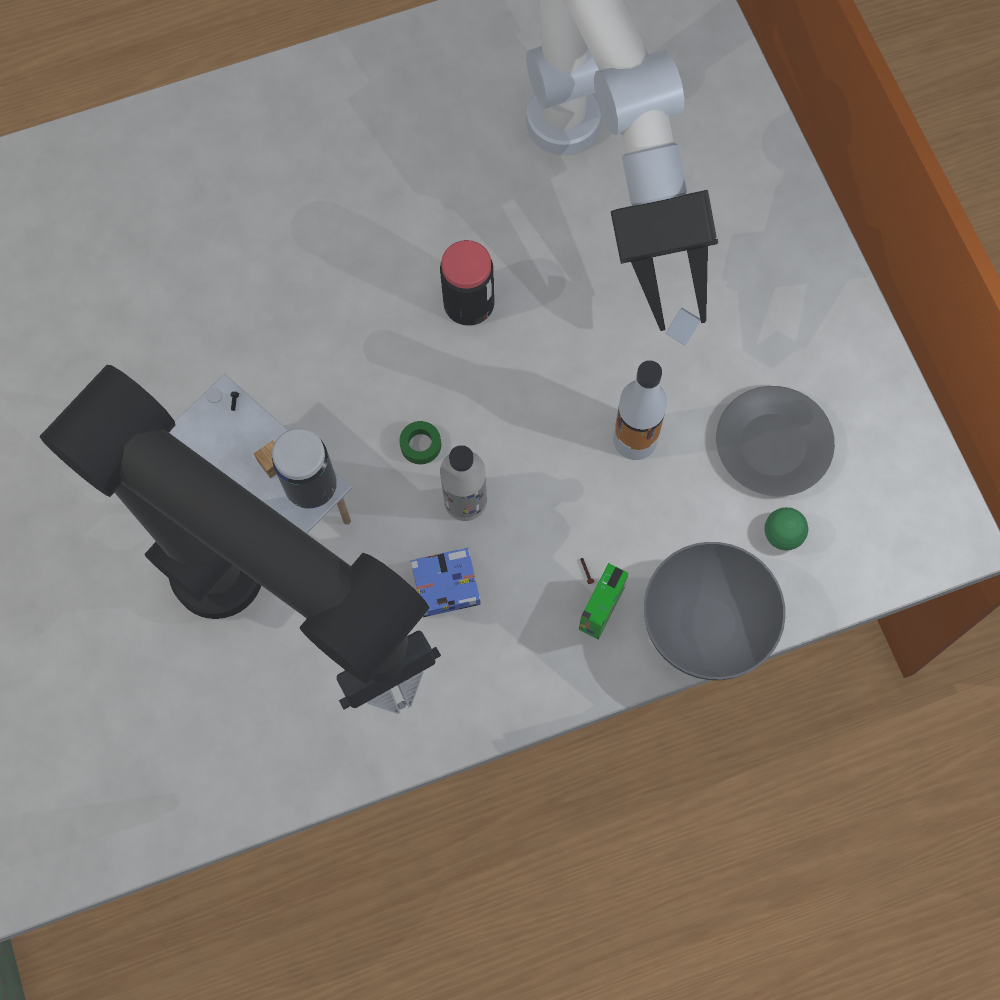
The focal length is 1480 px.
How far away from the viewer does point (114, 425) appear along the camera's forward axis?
4.810ft

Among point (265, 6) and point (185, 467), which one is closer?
point (185, 467)

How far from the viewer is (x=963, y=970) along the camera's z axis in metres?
2.518

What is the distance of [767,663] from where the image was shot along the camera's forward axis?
8.823 feet

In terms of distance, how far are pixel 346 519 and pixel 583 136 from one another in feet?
2.159

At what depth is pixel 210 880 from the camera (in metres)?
2.577

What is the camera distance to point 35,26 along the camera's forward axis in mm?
3137

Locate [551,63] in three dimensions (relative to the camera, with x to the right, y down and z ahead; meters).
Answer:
(0.070, -0.590, 2.007)

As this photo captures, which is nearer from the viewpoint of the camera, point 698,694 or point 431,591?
point 431,591

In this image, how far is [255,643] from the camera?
6.355ft

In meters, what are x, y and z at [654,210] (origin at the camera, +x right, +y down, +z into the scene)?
(0.194, -0.364, 1.865)

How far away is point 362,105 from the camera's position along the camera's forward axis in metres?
2.193

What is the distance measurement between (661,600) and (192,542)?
1.983 ft

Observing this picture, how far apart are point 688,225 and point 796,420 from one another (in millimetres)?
332

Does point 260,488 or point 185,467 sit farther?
point 260,488

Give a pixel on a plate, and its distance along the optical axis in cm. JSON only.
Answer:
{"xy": [775, 441], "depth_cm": 201.5}

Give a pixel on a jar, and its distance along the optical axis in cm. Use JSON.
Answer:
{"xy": [304, 468], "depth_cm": 171.4}

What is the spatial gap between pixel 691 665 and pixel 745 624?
0.095 meters

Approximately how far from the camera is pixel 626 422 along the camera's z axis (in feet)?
6.247
